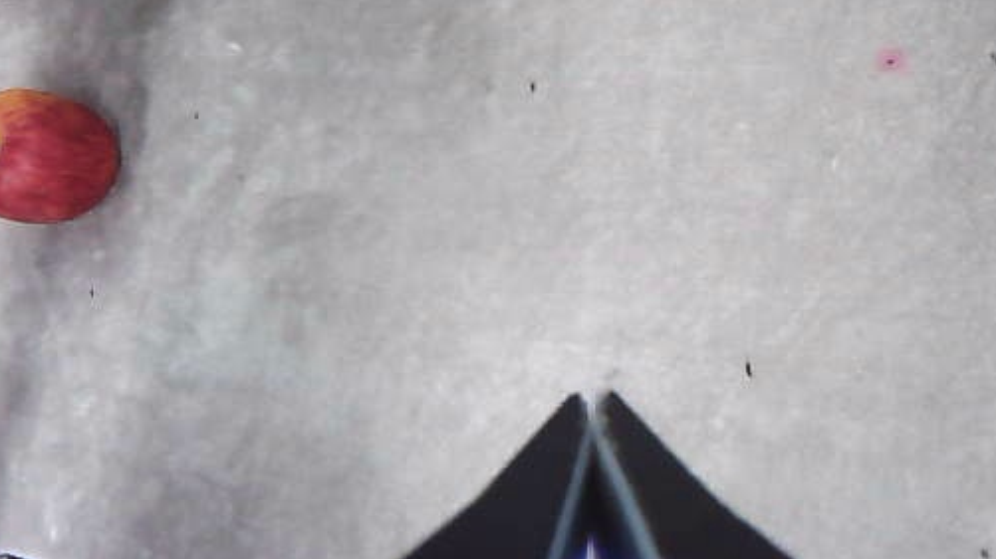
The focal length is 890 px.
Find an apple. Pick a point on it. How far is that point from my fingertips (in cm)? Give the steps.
Where the fingertips would meet: at (596, 415), depth ≈ 13.4 cm
Apple: at (38, 157), depth ≈ 47.6 cm
Forward = object depth − fingertip depth = 47.6 − 13.4 = 34.2 cm
Right of the fingertips ≈ -29.6 cm
Down from the fingertips ≈ -7.1 cm
Total distance = √(forward² + right² + down²) = √(34.2² + (-29.6)² + (-7.1)²) = 45.8 cm
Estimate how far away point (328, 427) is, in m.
0.438
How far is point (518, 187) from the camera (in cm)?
41.2
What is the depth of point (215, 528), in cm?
45.9
